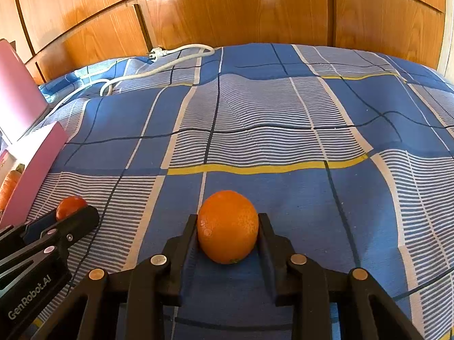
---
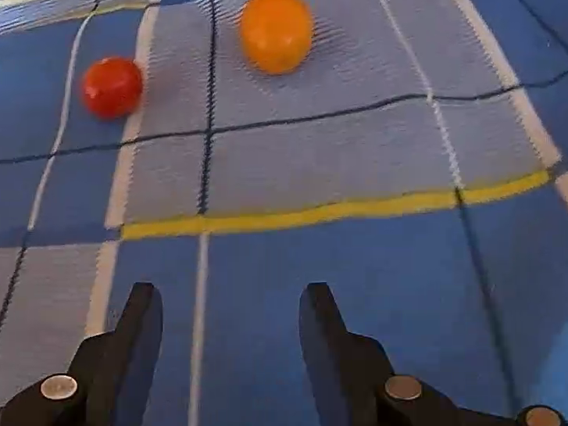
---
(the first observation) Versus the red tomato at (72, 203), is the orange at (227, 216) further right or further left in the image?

right

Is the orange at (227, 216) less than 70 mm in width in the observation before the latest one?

Yep

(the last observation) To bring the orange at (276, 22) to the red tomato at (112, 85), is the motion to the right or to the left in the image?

left

